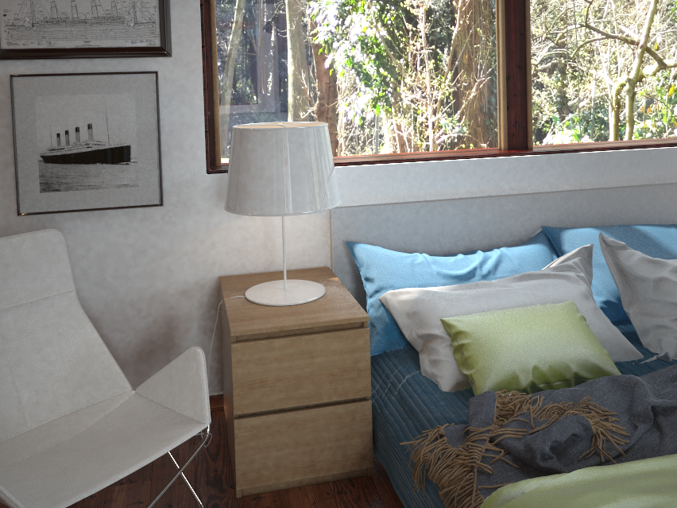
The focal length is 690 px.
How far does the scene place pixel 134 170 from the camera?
2.55 m

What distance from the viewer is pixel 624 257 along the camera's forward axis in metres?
2.59

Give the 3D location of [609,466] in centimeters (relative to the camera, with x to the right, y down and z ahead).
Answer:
(60, 46, 166)

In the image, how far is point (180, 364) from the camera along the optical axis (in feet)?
7.08

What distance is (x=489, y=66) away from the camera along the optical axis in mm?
2946

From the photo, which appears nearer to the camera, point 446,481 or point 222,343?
point 446,481

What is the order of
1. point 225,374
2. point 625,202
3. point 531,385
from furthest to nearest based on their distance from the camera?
point 625,202 > point 225,374 > point 531,385

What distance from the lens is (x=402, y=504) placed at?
223cm

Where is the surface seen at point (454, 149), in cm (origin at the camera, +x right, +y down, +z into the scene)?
(51, -45, 300)

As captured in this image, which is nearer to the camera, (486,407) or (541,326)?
(486,407)

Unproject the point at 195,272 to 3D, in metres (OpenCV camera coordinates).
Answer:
(-0.54, 0.06, 2.73)

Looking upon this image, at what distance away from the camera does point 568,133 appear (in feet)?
10.2

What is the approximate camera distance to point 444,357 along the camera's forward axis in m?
2.28

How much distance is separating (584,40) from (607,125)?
410 mm

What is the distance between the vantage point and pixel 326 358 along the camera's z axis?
224cm

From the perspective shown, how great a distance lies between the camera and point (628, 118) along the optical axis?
3.16m

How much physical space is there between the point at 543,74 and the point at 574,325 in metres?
1.28

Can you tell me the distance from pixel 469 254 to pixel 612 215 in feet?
2.43

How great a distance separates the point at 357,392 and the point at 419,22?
152 centimetres

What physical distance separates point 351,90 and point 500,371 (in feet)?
4.27

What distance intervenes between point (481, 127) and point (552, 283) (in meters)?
0.84

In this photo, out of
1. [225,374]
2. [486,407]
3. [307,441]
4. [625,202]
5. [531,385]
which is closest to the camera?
[486,407]

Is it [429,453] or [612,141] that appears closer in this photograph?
[429,453]
